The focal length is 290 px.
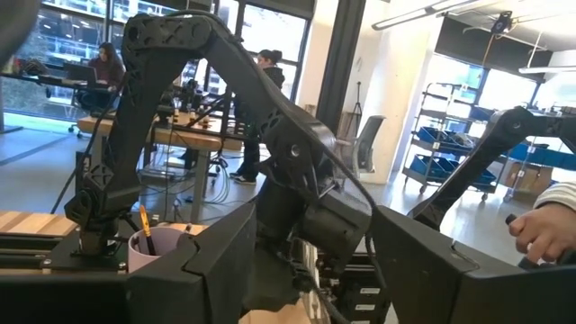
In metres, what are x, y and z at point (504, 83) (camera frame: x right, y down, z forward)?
(3.606, -1.370, 4.848)

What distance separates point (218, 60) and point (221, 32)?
33 mm

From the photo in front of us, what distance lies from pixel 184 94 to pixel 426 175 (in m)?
3.716

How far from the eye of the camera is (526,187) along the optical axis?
4.939 meters

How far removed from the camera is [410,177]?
4747 mm

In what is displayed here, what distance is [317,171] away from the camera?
12.02 inches

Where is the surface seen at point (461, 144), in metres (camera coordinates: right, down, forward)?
(2.751, -0.326, 4.650)

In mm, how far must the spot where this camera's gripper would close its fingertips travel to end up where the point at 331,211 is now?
207

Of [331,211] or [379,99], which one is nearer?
[331,211]

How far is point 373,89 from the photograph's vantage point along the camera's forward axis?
4.371 metres

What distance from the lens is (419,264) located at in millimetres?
74

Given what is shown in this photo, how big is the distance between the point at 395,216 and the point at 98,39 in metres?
4.747

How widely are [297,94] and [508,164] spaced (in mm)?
3830

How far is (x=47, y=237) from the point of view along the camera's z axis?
522 millimetres

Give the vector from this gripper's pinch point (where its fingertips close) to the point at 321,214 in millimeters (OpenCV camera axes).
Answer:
(24, 34, 201)

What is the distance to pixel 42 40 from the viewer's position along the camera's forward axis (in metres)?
3.665

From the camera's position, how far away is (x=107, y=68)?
11.653ft

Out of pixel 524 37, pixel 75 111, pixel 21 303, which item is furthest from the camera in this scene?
pixel 524 37

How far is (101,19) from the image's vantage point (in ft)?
12.227

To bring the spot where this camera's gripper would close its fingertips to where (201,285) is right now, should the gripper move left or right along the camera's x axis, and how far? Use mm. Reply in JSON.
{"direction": "left", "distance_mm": 26}

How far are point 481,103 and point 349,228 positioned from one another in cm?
567.4

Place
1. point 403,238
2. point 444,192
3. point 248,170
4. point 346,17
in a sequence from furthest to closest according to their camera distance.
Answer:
point 248,170
point 444,192
point 346,17
point 403,238

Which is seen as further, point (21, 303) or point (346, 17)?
point (346, 17)

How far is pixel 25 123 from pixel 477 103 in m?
6.672

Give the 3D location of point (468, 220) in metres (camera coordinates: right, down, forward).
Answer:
(2.301, 0.724, 3.728)

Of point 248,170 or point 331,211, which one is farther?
point 248,170

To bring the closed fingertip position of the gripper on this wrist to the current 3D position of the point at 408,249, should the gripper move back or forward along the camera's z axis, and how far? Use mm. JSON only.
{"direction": "back", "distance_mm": 30}
